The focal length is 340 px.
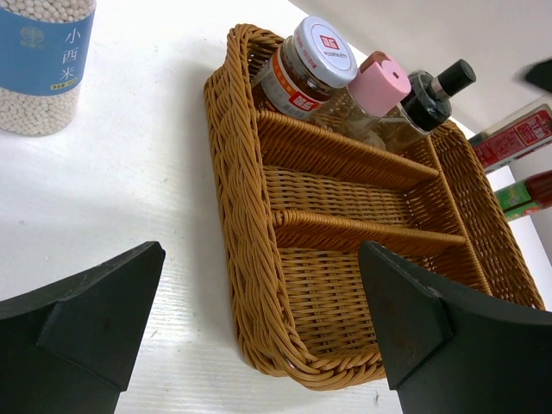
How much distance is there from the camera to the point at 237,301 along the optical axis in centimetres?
23.0

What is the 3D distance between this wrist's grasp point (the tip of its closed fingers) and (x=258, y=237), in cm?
5.1

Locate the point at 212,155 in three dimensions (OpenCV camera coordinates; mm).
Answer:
(-48, -47, 284)

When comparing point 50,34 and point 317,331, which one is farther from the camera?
point 317,331

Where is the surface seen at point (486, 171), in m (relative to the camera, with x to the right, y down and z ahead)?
(0.333, -0.063, 0.513)

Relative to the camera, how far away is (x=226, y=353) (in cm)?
22.5

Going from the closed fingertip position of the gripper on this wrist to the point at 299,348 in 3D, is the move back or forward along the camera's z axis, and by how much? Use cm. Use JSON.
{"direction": "forward", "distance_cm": 3.5}

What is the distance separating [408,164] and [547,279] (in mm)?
468

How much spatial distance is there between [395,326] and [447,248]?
0.302 meters

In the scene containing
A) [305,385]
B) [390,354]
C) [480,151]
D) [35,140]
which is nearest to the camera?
[390,354]

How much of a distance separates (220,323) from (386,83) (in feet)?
0.750

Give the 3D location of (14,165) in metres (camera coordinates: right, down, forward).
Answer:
(-0.155, -0.028, 0.201)

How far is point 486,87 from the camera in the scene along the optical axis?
66.5 centimetres

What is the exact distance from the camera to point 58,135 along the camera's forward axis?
0.223 metres

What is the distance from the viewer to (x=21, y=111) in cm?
19.2

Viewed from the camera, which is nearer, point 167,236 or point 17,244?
point 17,244

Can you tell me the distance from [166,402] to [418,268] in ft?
0.547

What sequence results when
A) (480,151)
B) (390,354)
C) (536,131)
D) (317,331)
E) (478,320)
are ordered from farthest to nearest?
(480,151) → (536,131) → (317,331) → (390,354) → (478,320)

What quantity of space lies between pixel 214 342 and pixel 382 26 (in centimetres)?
57.4

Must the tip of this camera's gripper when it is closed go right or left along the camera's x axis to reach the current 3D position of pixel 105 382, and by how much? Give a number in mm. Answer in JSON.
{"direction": "left", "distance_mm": 46}

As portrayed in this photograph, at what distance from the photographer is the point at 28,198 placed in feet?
0.649

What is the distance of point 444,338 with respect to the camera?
76 mm

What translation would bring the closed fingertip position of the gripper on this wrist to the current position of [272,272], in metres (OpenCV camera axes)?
(0.006, 0.019, 0.044)

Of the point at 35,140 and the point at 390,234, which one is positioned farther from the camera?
the point at 390,234

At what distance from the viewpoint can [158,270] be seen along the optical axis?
15.0 cm

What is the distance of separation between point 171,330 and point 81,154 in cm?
13.2

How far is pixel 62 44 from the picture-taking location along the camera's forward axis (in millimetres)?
164
